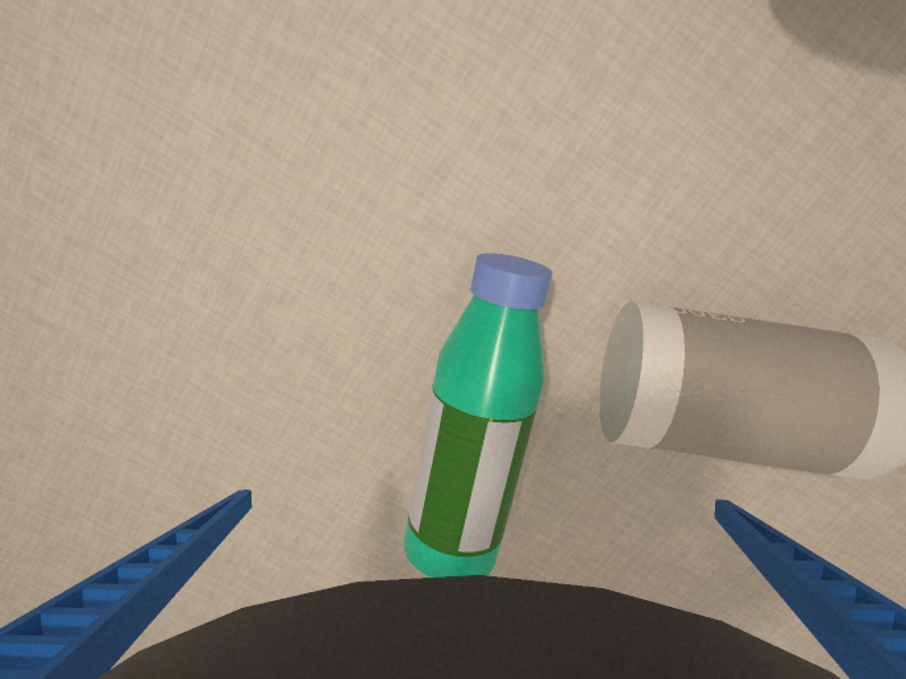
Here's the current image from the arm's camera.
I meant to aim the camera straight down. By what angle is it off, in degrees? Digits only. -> 21
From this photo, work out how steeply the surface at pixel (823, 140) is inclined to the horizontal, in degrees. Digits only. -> 0
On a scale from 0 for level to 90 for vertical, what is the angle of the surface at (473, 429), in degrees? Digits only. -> 8
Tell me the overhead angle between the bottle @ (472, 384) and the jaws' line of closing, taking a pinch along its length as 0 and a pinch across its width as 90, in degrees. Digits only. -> 79
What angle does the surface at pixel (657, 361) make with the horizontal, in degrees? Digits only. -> 33
